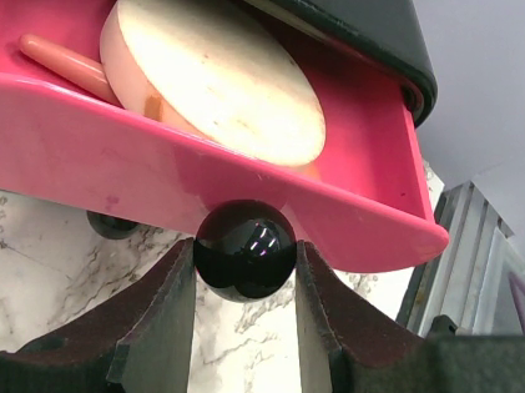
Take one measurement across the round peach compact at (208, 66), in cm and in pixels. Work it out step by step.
Physical size ≈ 8.5 cm
Endpoints: (105, 25), (322, 112)
Apparent size = √((322 - 105)² + (112 - 25)²) = 234 px
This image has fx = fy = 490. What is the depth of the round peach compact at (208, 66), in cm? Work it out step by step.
Depth = focal length · physical size / apparent size = 490 · 8.5 / 234 = 17.8 cm
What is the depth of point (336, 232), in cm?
16.9
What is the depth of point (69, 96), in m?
0.10
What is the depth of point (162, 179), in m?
0.13
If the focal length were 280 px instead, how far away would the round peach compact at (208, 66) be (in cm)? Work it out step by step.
Depth = focal length · physical size / apparent size = 280 · 8.5 / 234 = 10.2 cm
